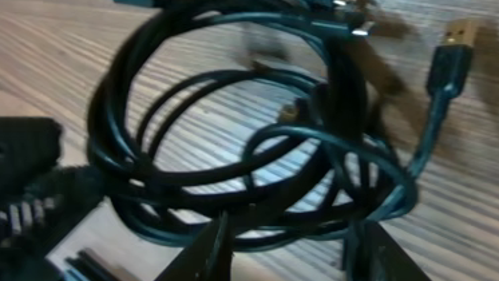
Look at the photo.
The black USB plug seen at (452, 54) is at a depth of 163mm.
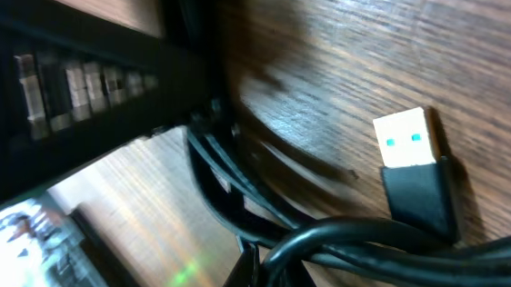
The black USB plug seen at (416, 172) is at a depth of 69mm.
